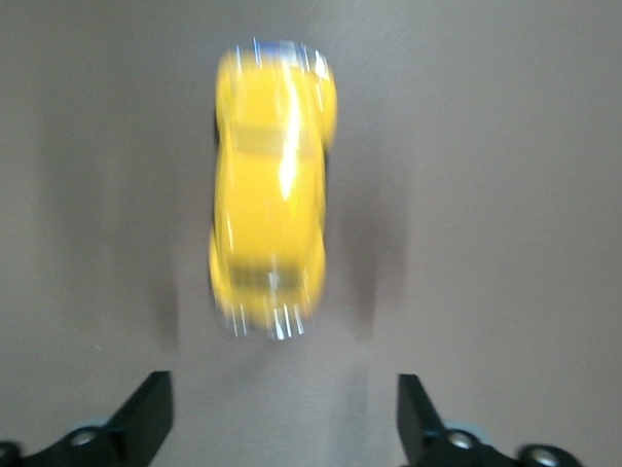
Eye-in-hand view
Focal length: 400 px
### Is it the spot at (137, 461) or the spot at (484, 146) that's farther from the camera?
spot at (484, 146)

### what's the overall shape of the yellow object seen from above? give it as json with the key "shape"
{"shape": "elongated with rounded ends"}

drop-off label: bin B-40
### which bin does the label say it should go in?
bin B-40

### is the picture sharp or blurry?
it's blurry, with streaks that look like motion blur.

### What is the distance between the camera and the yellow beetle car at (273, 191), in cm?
13.8

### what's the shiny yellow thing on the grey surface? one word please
car

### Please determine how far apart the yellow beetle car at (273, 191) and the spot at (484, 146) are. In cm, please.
10.5

